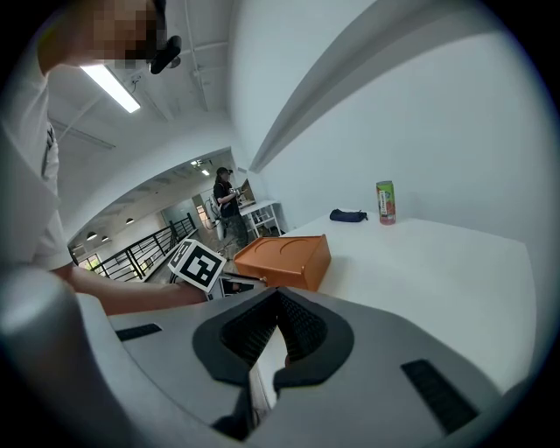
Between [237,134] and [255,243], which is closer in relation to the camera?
[255,243]

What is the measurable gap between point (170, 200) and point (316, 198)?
4692mm

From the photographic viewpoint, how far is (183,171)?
3.65 metres

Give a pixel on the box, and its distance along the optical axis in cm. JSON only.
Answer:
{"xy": [284, 258], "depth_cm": 30.7}

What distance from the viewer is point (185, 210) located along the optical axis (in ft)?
14.19

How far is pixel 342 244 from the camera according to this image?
399mm

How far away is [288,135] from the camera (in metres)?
1.11

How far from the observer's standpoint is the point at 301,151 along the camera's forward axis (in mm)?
1048

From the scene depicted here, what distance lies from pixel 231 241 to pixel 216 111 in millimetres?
3131

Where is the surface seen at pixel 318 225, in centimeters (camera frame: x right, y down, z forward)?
(18.3, 1.7, 61.2)

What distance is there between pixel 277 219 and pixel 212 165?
3131mm

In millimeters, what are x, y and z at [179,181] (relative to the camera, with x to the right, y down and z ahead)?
(-3298, -1329, 3673)

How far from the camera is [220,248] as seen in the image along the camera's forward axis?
3068 mm

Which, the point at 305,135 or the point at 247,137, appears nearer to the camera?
the point at 305,135

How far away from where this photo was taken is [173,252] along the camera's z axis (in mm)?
3904

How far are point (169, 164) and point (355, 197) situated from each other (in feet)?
10.64

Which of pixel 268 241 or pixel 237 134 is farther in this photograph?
pixel 237 134

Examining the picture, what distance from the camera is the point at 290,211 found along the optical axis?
1831 mm
